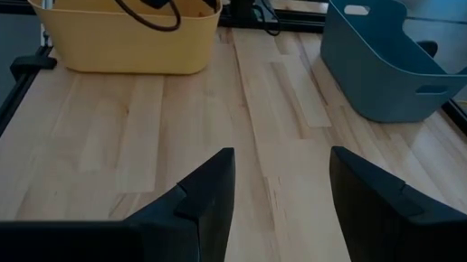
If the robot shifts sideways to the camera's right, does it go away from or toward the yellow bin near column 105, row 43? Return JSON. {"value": "away from"}
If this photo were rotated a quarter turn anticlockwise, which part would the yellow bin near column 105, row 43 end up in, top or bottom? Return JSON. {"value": "bottom"}
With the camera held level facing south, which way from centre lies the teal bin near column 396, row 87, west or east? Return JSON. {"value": "west"}
